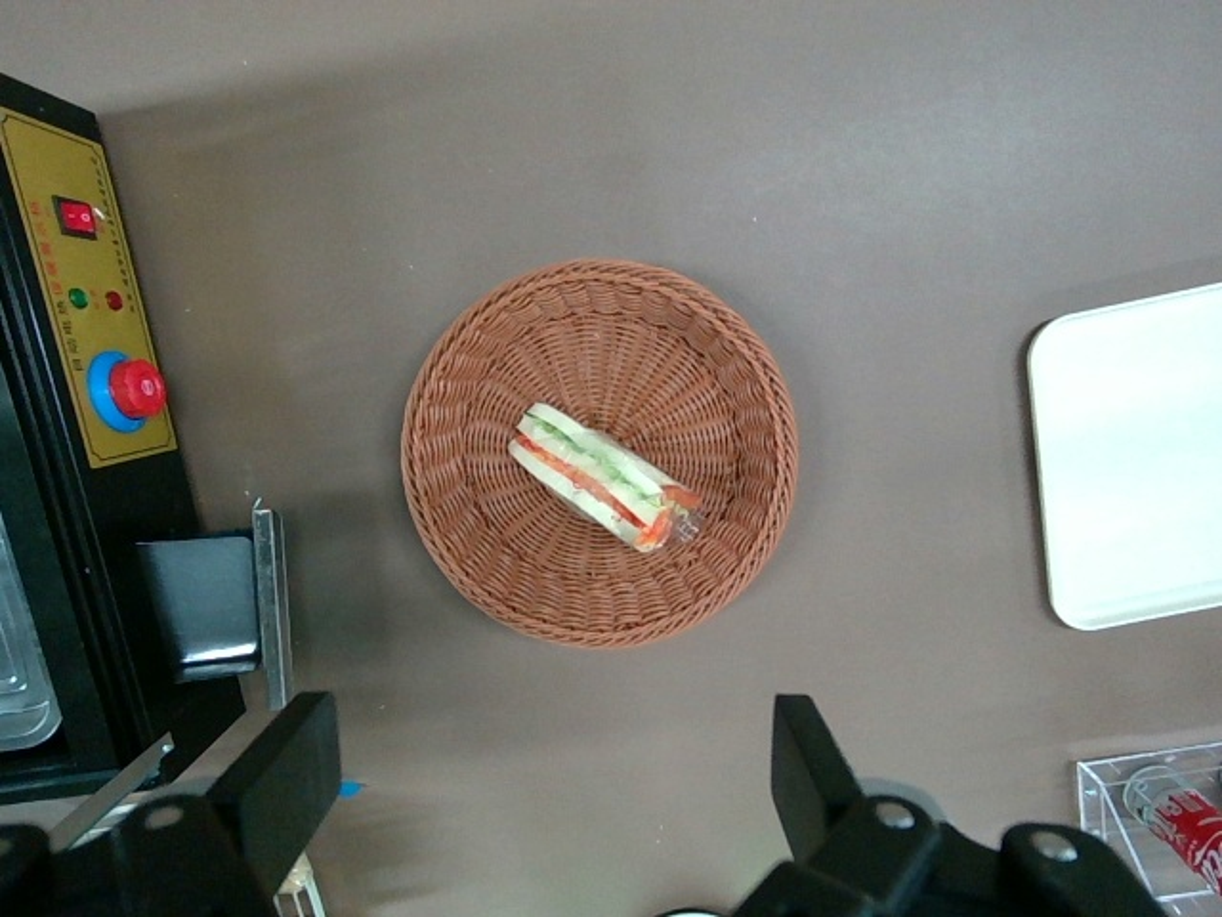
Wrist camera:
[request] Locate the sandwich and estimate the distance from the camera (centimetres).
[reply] column 602, row 480, 50.8 centimetres
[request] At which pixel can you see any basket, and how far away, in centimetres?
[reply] column 461, row 518, 58.4 centimetres
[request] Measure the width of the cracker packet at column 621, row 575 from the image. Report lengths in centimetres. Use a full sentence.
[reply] I'd need a view that shows the cracker packet, and this one doesn't.
